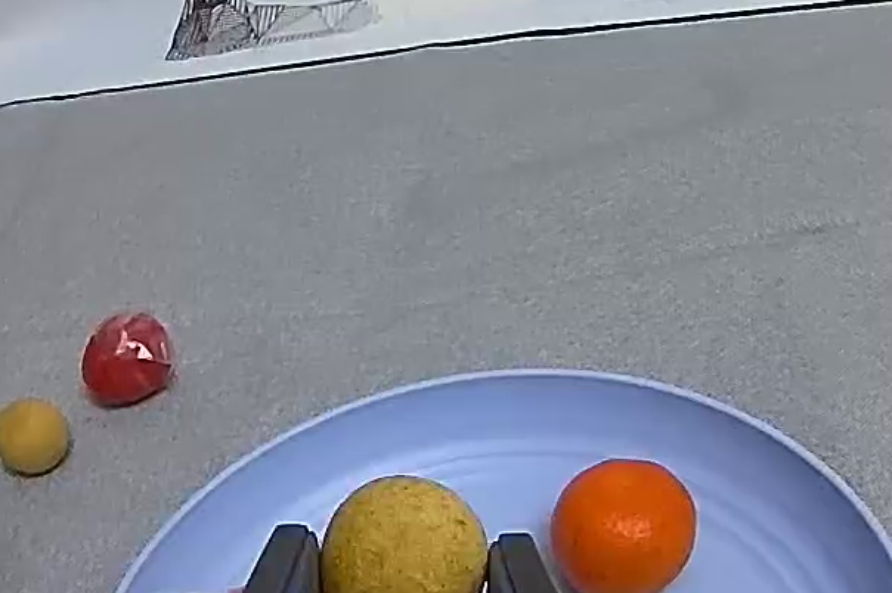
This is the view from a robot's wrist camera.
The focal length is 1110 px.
(1) Leaving out the nearer of the orange near (625,518) and the small yellow-brown round fruit near (403,550) to the camera, is the small yellow-brown round fruit near (403,550) the one left?
[A] no
[B] yes
Solution: A
(2) Compared with the orange near (625,518), which side edge of the frame is the small yellow-brown round fruit near (403,550) farther from, right or left?
[A] right
[B] left
Solution: A
(3) Trimming one side off the image so that the orange near (625,518) stays in, which side goes, the left or right?
[A] left
[B] right
Solution: A
(4) Of left or right, which half of the picture lacks the part of the blue plate near (789,550)?
[A] left
[B] right
Solution: A
